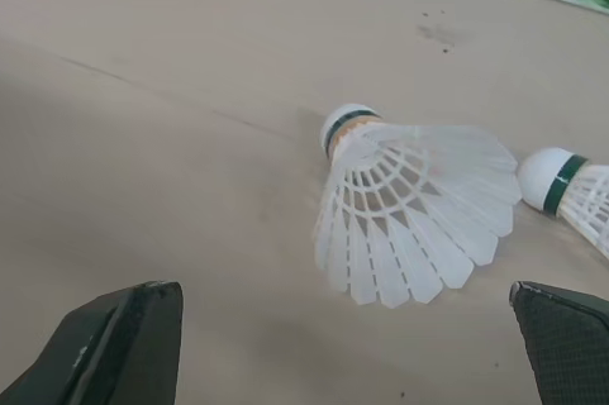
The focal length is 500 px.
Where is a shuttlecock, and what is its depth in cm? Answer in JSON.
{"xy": [419, 198], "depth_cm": 16.8}
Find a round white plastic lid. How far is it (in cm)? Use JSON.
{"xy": [346, 109], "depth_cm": 19.1}
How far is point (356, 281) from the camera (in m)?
0.157
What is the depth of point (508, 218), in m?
0.159
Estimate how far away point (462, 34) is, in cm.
29.4
